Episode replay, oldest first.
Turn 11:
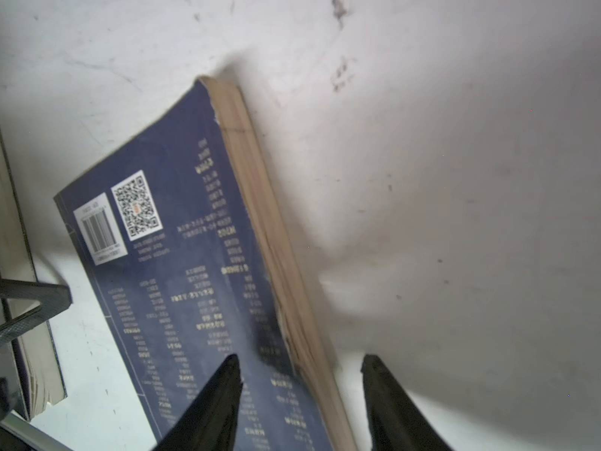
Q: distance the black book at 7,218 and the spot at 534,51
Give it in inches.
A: about 10.8 in
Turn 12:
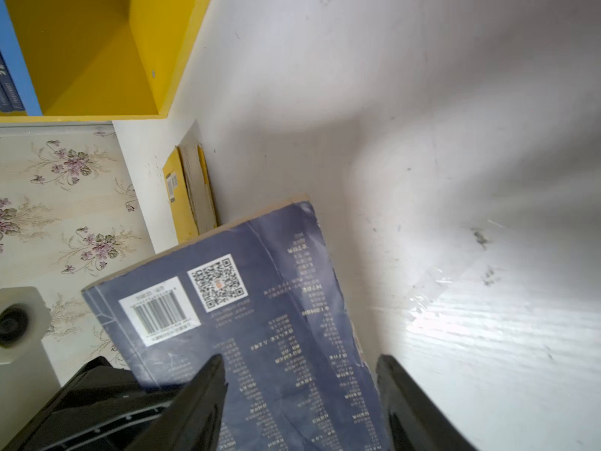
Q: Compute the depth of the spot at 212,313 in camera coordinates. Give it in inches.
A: about 5.3 in
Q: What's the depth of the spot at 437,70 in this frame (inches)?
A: about 4.3 in
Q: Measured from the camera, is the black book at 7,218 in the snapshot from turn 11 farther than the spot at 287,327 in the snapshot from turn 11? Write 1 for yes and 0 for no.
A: 1
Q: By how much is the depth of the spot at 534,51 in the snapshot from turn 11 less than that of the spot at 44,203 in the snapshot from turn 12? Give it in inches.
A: 21.9 in
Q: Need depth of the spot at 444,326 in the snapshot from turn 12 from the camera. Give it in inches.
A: about 5.4 in
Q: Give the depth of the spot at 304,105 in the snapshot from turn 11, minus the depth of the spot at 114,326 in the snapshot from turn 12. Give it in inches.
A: -2.1 in
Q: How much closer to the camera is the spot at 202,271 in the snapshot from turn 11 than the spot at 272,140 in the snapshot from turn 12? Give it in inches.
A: 3.7 in
